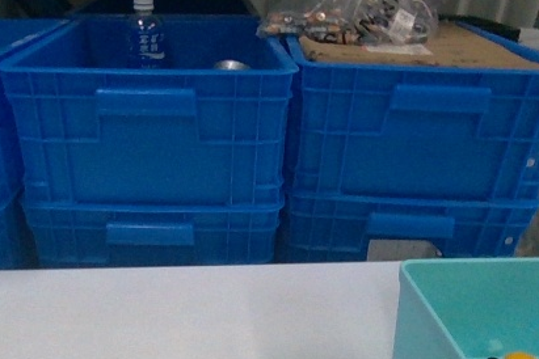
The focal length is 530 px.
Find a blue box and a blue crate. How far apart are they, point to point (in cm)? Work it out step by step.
Blue box: at (386, 131), depth ≈ 60.7 cm
Blue crate: at (188, 134), depth ≈ 57.1 cm
Gap in the image plane ≈ 22.5 cm
Depth gap = 60.7 − 57.1 = 3.6 cm
Distance = √(gap in the image plane² + depth gap²) = √(22.5² + 3.6²) = 22.8 cm
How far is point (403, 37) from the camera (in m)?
0.753
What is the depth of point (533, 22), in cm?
200.7
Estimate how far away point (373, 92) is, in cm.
58.6
